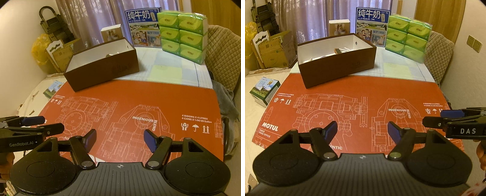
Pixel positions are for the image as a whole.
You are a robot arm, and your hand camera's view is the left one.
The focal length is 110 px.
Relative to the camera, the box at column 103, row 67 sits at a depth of 472 mm.
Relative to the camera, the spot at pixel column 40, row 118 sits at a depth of 187 mm.
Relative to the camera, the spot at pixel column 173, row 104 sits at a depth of 352 mm.
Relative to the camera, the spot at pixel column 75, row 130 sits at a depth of 376 mm.
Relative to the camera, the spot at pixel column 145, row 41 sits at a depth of 658 mm.
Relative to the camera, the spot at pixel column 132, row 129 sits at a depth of 333 mm.
